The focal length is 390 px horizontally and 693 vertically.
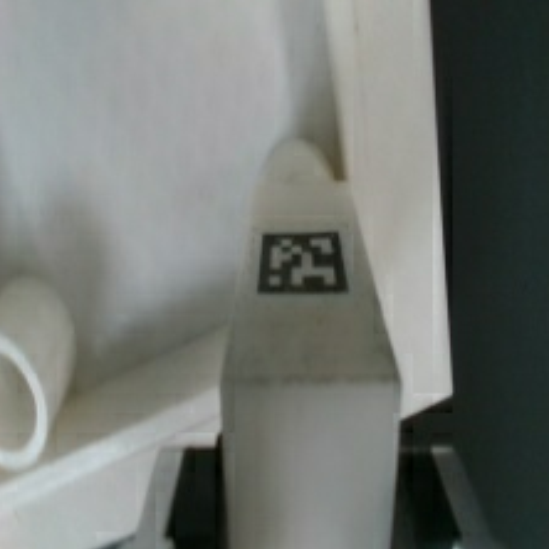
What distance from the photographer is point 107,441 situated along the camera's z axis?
0.15m

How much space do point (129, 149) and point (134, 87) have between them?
1.4 cm

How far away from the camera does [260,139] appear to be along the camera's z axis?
0.498 ft

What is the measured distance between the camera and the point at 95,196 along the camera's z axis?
15.8 cm

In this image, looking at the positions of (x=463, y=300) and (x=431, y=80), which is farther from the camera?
(x=463, y=300)

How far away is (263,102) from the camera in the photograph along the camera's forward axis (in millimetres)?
148

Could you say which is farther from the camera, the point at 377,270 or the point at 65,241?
the point at 65,241

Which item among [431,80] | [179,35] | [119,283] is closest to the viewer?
[431,80]

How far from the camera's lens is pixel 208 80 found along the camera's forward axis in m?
0.15

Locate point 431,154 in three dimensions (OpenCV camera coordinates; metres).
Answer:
(0.050, -0.021, 0.123)

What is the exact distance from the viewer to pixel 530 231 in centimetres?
16.1

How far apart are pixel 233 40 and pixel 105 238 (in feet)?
0.23

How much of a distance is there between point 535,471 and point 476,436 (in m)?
0.03

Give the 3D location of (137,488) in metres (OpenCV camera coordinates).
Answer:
(-0.054, 0.048, 0.157)

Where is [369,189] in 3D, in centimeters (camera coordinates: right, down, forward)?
(3.1, -1.6, 12.7)

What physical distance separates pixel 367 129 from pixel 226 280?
0.07 m

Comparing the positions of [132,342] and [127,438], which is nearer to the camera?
[127,438]

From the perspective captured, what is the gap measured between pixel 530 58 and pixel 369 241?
0.246ft

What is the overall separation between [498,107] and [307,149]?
2.89 inches

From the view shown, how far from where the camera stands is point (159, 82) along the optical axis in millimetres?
147

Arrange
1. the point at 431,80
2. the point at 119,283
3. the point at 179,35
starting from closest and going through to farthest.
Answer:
the point at 431,80, the point at 179,35, the point at 119,283

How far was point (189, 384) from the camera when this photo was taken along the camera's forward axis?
0.15 metres

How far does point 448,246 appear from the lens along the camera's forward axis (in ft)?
0.53
